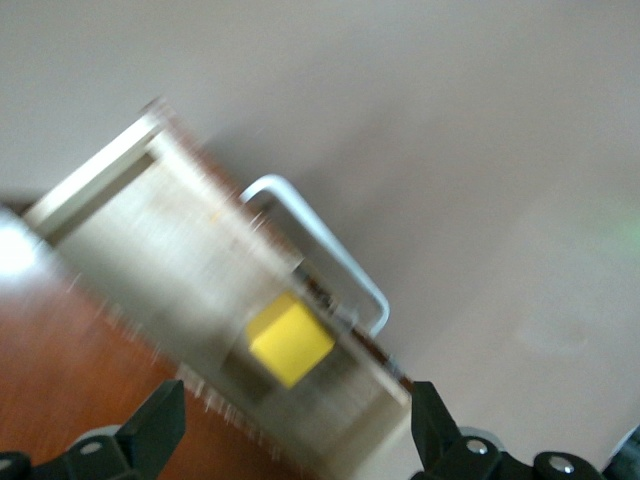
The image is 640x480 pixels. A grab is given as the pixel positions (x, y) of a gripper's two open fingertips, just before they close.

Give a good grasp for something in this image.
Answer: [[294, 227], [309, 203]]

